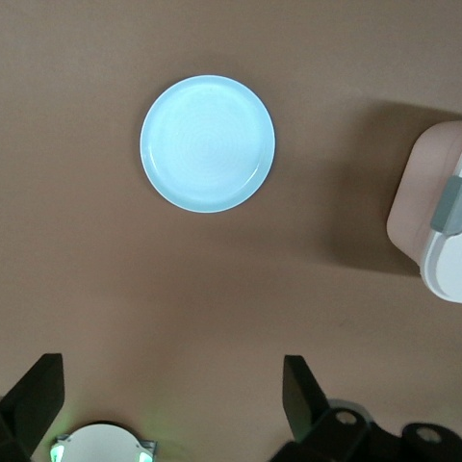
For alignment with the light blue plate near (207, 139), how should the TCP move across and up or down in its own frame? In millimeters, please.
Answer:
right 25 mm, up 165 mm
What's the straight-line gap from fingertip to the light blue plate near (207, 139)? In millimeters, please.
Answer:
410 mm
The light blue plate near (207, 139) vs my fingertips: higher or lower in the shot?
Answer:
higher
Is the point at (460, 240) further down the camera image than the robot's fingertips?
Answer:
no
